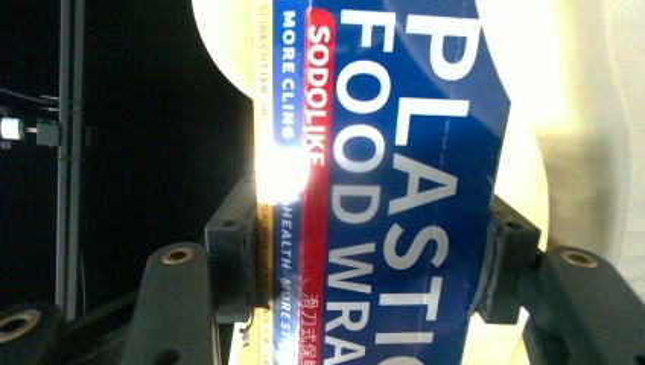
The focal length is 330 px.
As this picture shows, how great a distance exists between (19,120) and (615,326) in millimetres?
944

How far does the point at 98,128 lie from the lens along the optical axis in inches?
29.29

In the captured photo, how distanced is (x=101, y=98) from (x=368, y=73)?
2.796ft

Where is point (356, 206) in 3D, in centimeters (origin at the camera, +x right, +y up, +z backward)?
(0.8, -0.6, -7.7)

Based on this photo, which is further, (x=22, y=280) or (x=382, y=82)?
(x=22, y=280)

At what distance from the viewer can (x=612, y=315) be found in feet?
0.180

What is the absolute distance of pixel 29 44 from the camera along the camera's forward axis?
2.214 ft

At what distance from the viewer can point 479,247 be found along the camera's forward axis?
0.081 meters

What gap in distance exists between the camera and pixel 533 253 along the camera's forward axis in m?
0.077

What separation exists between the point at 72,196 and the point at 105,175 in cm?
8.0

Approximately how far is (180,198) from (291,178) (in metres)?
0.846

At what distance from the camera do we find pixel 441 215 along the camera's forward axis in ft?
0.257

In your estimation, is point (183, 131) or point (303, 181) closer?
point (303, 181)

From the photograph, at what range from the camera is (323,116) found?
70 mm

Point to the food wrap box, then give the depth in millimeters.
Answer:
[396, 152], 73 millimeters

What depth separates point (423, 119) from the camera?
71 mm

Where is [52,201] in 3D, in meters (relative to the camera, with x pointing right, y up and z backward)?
(-0.608, -0.044, -0.740)
